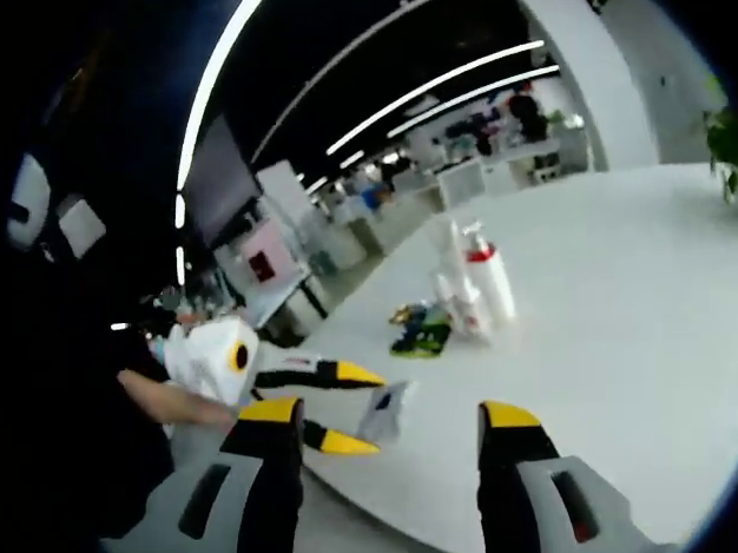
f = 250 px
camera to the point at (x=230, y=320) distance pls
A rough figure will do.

19cm

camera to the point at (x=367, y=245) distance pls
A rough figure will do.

415cm

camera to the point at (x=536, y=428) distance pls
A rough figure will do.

6cm

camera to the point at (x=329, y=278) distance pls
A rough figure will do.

434cm

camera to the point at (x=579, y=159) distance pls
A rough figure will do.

127cm

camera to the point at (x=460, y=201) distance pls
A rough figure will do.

184cm

